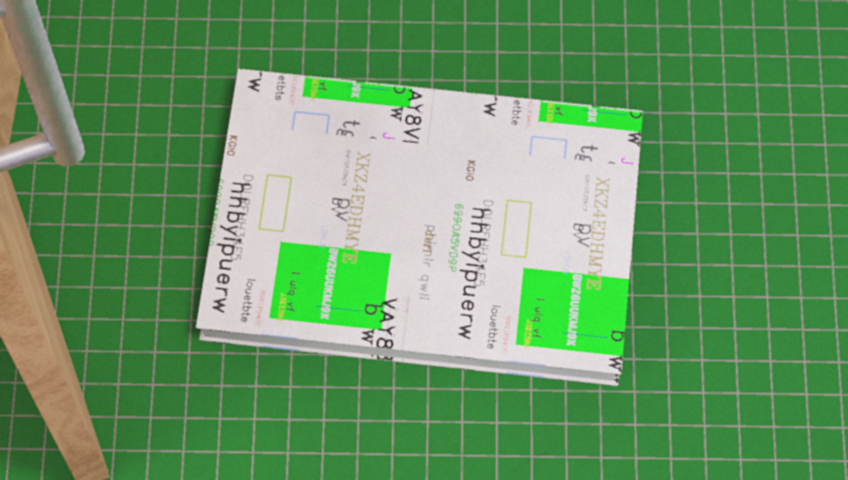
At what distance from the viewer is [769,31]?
104.5 centimetres

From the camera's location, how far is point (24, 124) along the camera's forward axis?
3.360 feet

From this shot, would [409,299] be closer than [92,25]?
Yes

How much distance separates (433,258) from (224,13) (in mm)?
169

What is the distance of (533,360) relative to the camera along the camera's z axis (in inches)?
37.90

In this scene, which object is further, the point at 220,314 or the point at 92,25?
the point at 92,25

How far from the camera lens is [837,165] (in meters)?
1.018

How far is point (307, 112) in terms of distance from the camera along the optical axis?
1.008m

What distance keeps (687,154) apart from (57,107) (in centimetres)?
41.2

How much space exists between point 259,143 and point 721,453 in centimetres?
25.5

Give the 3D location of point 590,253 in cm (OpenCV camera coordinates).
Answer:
(7.6, 0.6, 98.2)

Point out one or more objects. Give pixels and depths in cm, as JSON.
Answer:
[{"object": "book", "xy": [424, 227], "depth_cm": 98.7}]

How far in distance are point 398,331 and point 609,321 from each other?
0.311 feet

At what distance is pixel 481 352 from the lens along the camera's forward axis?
3.163 feet

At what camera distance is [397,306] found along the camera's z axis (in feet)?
3.189

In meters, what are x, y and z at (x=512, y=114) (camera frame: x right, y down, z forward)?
(0.041, -0.059, 1.009)

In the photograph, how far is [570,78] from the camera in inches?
40.74
